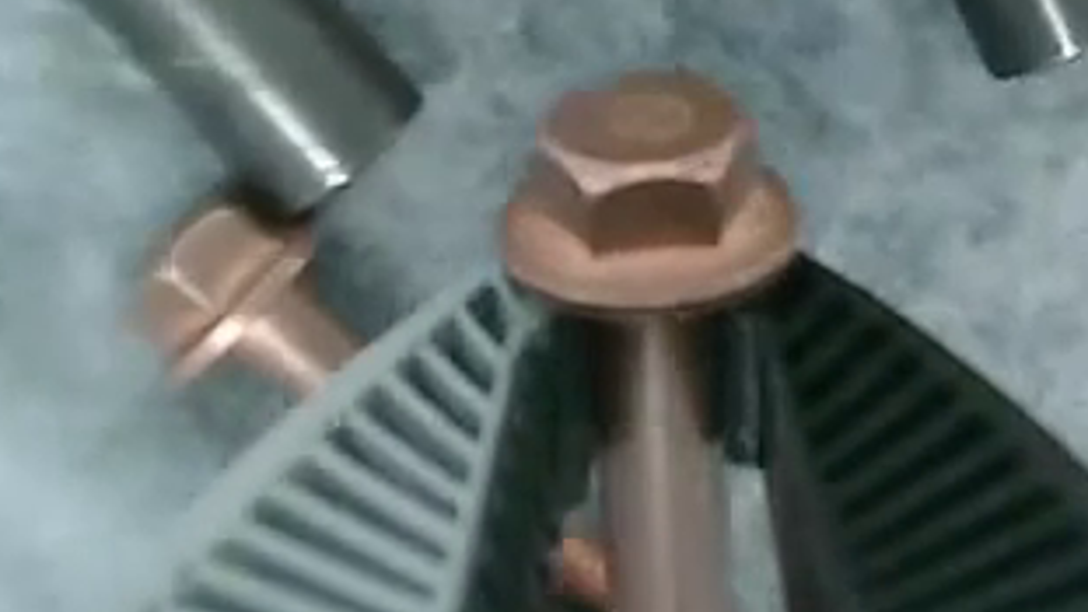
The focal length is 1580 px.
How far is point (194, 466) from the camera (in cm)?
15.8
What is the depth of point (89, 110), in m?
0.154
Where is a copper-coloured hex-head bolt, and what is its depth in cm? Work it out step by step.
Position in the image: (222, 285)
Endpoints: (143, 286), (321, 302)
Apparent size = sqrt((321 - 143)^2 + (302 - 286)^2) = 179 px
Real size ≈ 1.6 cm
Distance from the camera = focal length * real size / apparent size = 1580 * 1.6 / 179 = 14.1 cm
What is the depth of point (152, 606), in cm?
8.9
